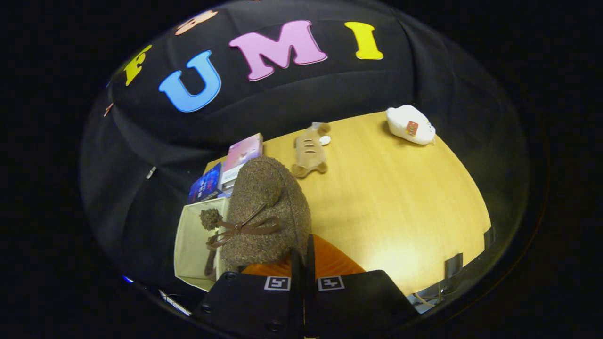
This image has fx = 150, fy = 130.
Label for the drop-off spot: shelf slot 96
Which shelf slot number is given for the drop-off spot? Slot 96
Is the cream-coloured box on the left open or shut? Open at the top
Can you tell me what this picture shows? A wide-angle view from a gripper shows a wooden table with a fuzzy brown item, a tan toy-like object and a white object on it, with big colourful letters on dark cloth behind.
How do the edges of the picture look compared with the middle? Much darker, nearly black
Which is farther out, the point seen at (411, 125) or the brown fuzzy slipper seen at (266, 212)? Probably the point seen at (411, 125).
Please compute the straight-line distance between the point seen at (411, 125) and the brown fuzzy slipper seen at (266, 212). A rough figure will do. Estimated: 0.50 meters.
